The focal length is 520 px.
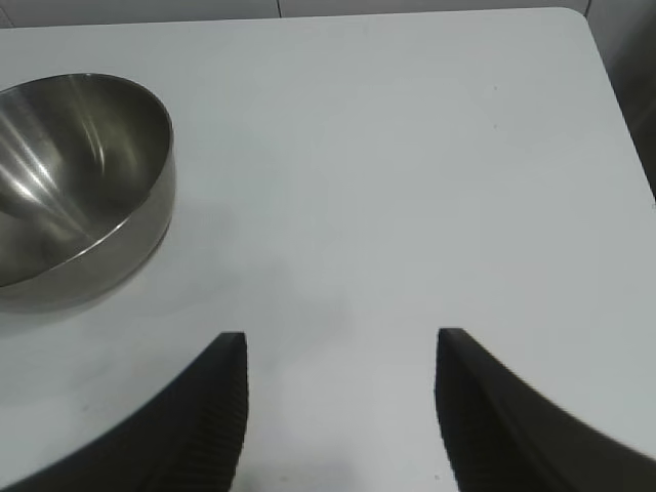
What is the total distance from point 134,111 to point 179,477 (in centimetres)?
41.4

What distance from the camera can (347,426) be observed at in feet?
1.07

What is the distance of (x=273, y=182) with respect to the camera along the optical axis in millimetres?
468

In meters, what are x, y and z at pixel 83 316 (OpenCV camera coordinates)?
(-0.183, 0.060, 0.390)

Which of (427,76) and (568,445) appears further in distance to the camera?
(427,76)

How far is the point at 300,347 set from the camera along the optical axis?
0.36m

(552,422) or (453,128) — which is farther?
(453,128)

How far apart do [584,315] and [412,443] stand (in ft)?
0.50

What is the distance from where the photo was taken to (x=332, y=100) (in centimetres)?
54.0

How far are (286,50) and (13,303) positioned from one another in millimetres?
400

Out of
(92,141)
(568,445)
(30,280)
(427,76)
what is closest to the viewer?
(568,445)

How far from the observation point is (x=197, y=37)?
25.06 inches

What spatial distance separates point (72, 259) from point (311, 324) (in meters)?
0.16

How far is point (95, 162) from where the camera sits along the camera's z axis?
468mm

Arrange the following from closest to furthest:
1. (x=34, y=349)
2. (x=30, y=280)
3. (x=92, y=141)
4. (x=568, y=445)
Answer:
(x=568, y=445), (x=30, y=280), (x=34, y=349), (x=92, y=141)

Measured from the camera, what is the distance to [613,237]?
1.333ft

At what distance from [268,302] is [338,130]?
0.659ft

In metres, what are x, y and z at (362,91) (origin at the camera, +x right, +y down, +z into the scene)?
(0.032, -0.149, 0.547)

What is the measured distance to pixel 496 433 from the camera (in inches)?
3.29

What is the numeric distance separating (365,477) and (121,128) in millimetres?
339

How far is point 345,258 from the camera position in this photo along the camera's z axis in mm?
409

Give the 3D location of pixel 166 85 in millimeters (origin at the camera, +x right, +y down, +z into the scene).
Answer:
(-179, -162, 575)

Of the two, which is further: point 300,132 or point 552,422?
point 300,132
